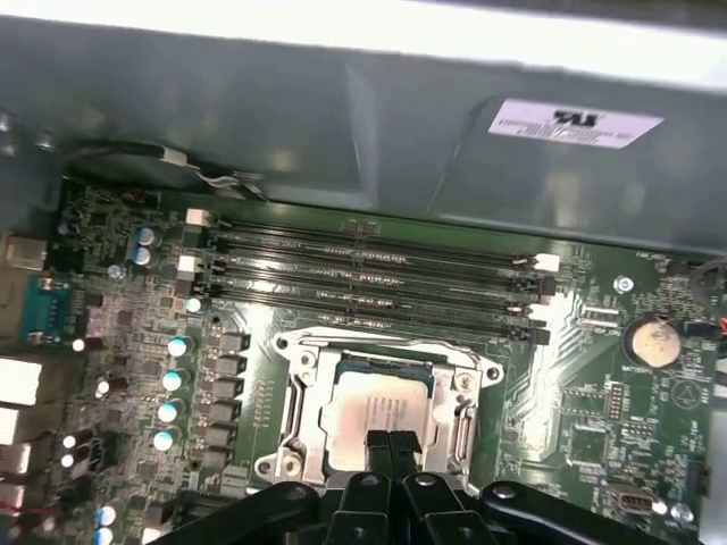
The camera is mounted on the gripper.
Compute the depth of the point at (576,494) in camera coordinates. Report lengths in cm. About 19.6 cm
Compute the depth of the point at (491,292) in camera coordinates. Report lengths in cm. About 20.0 cm
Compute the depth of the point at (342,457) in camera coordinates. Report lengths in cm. About 19.4 cm
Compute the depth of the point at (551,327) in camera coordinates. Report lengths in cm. About 20.1 cm
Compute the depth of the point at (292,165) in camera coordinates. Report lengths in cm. About 15.6 cm
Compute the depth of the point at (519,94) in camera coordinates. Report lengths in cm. About 8.3 cm
